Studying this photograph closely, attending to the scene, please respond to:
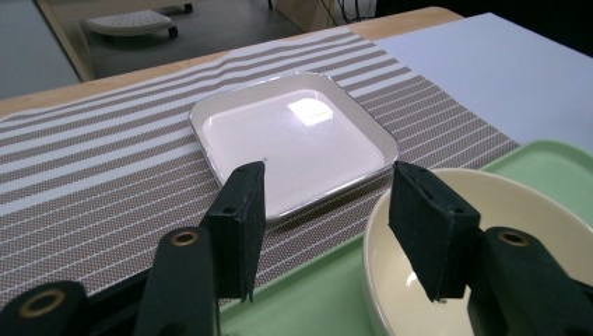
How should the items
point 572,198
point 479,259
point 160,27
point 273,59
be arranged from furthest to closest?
point 160,27 > point 273,59 > point 572,198 > point 479,259

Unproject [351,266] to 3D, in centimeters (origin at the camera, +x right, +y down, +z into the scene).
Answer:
(3.6, 6.5, 20.0)

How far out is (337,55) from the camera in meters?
0.389

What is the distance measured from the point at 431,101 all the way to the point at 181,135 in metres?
0.263

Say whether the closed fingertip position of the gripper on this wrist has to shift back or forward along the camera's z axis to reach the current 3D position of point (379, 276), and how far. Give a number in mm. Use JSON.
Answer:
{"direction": "forward", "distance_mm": 70}

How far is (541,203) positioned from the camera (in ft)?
0.533

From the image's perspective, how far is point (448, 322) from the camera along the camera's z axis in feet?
0.586

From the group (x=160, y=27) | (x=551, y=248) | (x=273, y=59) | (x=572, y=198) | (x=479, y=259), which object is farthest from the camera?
(x=160, y=27)

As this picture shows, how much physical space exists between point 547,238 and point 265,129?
0.221 meters

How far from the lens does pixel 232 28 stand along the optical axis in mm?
1740

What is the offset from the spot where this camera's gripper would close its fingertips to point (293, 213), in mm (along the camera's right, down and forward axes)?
(-13, 25, 107)

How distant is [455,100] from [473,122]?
38mm

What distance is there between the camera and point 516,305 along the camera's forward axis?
0.168 feet

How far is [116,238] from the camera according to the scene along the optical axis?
20.9cm

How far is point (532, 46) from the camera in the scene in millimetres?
432

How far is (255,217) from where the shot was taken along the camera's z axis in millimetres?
86

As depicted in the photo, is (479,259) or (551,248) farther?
(551,248)

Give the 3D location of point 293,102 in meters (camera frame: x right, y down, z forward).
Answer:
(-0.004, -0.068, 0.317)

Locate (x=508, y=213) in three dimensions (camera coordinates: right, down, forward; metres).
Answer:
(0.122, 0.026, 0.174)

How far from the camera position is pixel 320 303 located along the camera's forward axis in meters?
0.184

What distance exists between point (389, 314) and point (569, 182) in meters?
0.209

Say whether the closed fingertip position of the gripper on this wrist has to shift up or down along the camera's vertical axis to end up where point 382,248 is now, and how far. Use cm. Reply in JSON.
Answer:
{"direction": "down", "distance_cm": 3.9}

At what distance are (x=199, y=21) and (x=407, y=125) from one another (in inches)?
71.91

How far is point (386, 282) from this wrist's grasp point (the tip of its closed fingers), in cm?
11.0

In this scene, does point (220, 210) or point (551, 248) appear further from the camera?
point (551, 248)

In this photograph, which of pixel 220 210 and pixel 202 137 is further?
pixel 202 137
